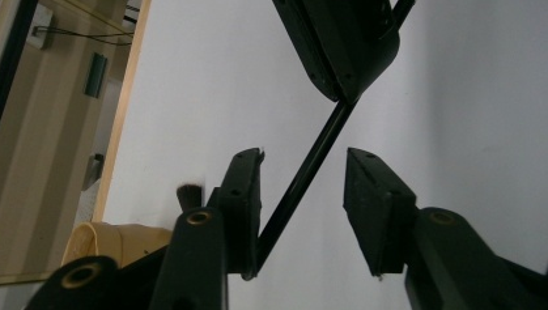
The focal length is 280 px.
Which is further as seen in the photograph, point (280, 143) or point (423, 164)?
point (280, 143)

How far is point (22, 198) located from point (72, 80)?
54.0 centimetres

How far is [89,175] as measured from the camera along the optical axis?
6.353ft

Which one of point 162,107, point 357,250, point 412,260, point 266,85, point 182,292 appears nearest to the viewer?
point 182,292

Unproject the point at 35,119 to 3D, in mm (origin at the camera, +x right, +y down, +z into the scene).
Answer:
(-980, -146, 1160)

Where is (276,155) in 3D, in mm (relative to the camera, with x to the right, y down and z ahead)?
(2, 0, 221)

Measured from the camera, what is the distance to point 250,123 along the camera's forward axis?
247mm

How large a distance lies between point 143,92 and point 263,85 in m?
0.235

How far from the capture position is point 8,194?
1079 mm

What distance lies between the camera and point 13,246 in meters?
1.082

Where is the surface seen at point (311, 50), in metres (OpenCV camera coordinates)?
(0.012, -0.034, 0.091)

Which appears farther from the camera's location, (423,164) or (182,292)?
(423,164)

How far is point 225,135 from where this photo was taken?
26.5 centimetres

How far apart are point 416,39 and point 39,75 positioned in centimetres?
149.1

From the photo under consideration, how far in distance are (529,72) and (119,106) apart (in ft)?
1.762

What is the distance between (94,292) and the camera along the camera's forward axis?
51mm

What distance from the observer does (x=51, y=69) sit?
1214 mm

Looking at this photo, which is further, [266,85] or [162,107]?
[162,107]

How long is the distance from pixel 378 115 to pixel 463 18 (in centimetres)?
6.9

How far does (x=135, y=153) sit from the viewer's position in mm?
371

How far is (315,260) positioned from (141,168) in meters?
0.263

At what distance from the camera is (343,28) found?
0.256 ft

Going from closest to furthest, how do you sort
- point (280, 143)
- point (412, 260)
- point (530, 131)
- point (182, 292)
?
point (182, 292) < point (412, 260) < point (530, 131) < point (280, 143)
